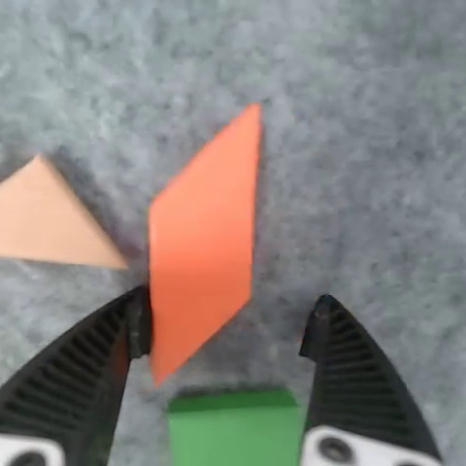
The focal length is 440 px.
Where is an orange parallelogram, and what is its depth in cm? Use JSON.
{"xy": [200, 217], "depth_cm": 10.8}
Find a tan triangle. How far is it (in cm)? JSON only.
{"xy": [32, 218], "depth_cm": 10.3}
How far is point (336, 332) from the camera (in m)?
0.104
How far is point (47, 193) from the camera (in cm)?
10.3
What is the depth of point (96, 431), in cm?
8.5
